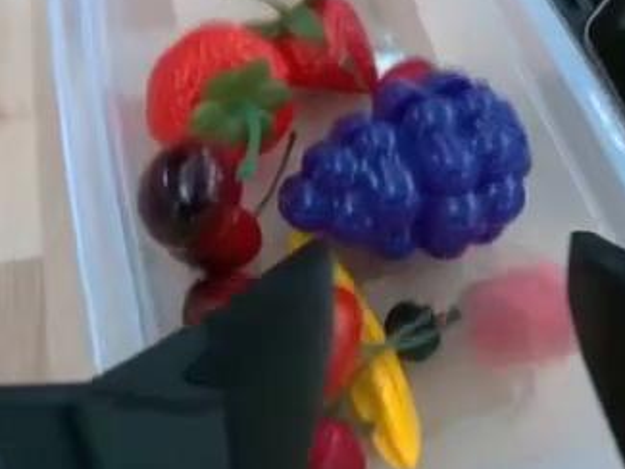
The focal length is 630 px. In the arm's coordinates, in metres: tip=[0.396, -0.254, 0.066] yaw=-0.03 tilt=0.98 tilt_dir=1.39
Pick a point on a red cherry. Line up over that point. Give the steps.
Red cherry: at (335, 456)
Spot straight below the gripper: (390, 346)
Offset right in the picture ≈ -0.011 m
Offset up in the picture ≈ -0.023 m
Picture right, in the arm's axes = (cos(yaw), sin(yaw)) = (cos(-0.03), sin(-0.03)) = (1.000, -0.030)
Picture up, in the arm's axes = (-sin(yaw), cos(yaw)) = (0.030, 1.000)
Move = offset right * picture right + offset up * picture up = -0.011 * (1.000, -0.030) + (-0.023) * (0.030, 1.000) = (-0.012, -0.023) m
Goal = tip + move = (0.396, -0.254) + (-0.012, -0.023) = (0.384, -0.277) m
Length of the move = sqrt((-0.012)^2 + (-0.023)^2) = 0.026 m
Lined up to begin with (within 0.02 m)? 0.026 >= 0.02, so no
